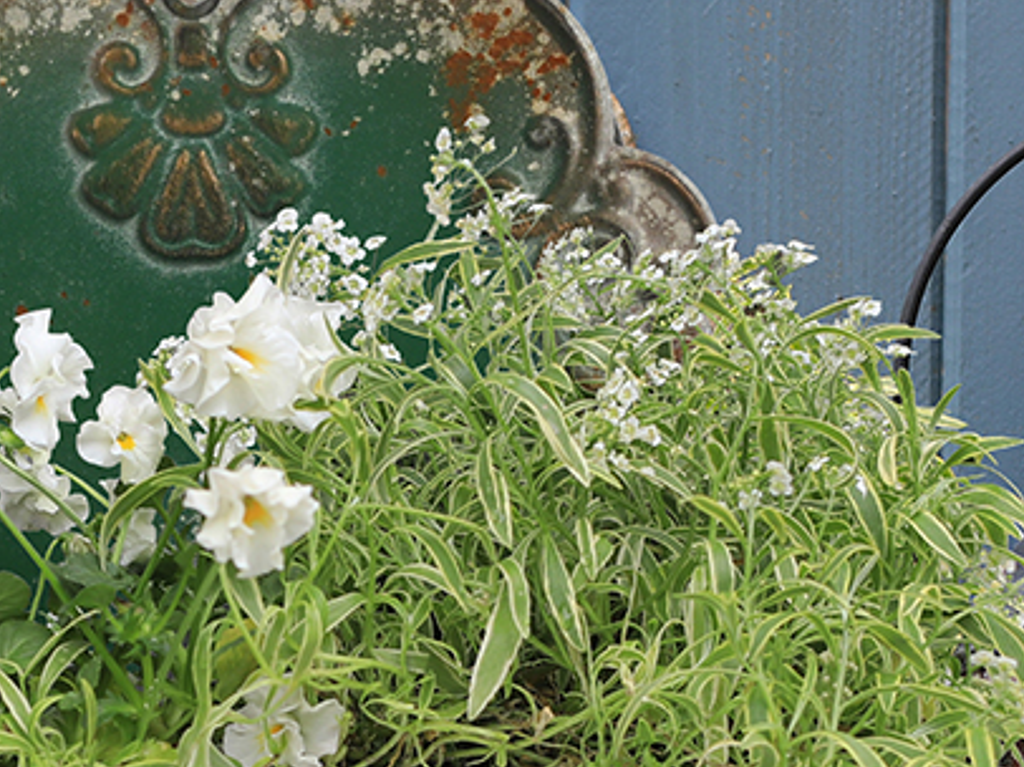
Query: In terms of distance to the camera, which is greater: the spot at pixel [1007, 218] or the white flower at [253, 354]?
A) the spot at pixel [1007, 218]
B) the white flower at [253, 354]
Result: A) the spot at pixel [1007, 218]
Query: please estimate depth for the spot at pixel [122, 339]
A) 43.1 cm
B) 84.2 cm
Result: B) 84.2 cm
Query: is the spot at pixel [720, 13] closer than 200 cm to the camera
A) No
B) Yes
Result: B) Yes
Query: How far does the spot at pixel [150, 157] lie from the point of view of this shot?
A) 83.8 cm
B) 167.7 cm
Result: A) 83.8 cm
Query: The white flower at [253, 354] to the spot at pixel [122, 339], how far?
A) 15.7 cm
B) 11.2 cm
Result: A) 15.7 cm
